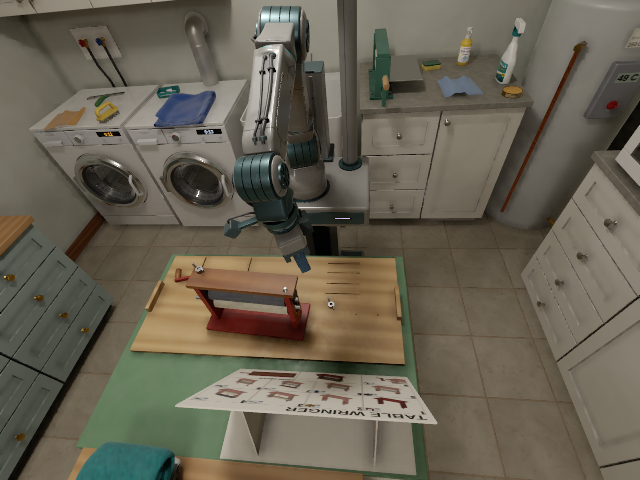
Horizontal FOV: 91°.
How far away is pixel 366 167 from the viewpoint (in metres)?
1.164

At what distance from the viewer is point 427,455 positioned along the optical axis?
4.448ft

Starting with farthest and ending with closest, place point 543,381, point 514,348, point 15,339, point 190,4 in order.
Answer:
point 190,4 > point 514,348 > point 543,381 > point 15,339

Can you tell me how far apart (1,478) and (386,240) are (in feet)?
7.314

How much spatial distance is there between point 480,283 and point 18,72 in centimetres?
310.6

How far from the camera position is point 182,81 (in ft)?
7.156

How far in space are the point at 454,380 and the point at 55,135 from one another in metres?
2.659

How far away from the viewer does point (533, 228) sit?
6.937 feet

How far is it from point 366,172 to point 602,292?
1011mm

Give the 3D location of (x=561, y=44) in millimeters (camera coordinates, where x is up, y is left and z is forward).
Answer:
(899, -1110, 1446)

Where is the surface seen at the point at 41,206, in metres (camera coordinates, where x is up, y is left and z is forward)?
(0.222, 1.845, 2.083)

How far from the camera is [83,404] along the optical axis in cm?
162.8

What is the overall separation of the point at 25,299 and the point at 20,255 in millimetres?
199

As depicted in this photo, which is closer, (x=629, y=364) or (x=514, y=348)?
(x=629, y=364)

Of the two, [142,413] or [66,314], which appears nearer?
[142,413]

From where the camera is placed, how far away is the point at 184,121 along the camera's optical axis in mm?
1765

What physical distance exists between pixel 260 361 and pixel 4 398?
134.2 centimetres

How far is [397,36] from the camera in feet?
6.141

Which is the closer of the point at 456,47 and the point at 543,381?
the point at 543,381

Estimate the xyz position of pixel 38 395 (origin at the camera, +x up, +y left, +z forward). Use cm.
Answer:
(-73.4, 132.8, 148.4)

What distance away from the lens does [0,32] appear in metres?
1.842

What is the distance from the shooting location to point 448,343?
1.667 metres

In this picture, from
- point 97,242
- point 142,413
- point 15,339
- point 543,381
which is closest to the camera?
point 142,413
